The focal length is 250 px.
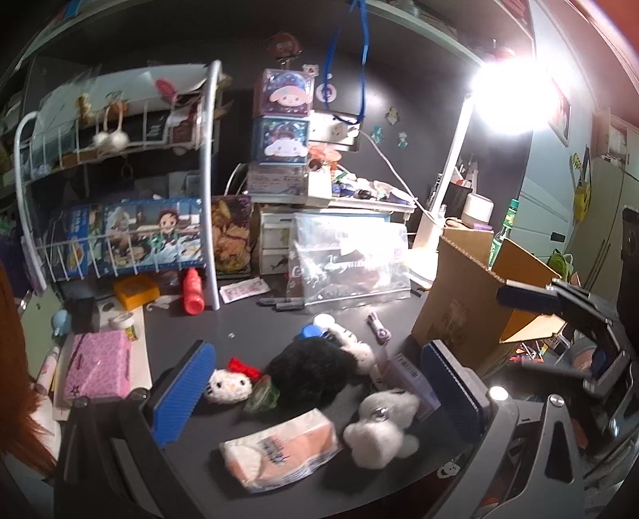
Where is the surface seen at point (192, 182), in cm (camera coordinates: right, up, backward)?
(-27.8, 19.2, -46.3)

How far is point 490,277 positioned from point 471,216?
50.6cm

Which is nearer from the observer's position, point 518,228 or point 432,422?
point 432,422

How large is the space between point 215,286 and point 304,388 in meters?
0.208

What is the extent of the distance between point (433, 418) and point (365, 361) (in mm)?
122

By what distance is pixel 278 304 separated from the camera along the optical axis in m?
0.391

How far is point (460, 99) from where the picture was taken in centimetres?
52.8

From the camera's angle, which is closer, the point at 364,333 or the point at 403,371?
the point at 403,371

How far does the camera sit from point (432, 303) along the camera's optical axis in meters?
0.321

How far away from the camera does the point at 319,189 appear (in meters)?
0.396

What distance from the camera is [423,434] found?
22.3cm

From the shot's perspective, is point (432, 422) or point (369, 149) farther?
point (369, 149)

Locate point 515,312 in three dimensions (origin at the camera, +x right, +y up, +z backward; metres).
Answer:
(0.332, -0.072, -0.309)

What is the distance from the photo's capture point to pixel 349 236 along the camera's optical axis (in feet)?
1.387

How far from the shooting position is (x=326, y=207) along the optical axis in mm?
412

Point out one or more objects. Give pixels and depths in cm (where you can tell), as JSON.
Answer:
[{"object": "white plush", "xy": [381, 430], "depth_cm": 18.1}, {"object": "lit lamp", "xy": [507, 95]}, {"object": "red bottle", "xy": [193, 293], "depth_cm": 34.4}, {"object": "black plush", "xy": [312, 373], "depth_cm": 24.2}, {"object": "wire rack", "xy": [116, 239]}, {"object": "clear zip bag", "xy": [352, 263]}]

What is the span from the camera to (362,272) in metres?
0.433

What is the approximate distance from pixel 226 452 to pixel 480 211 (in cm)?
76.7
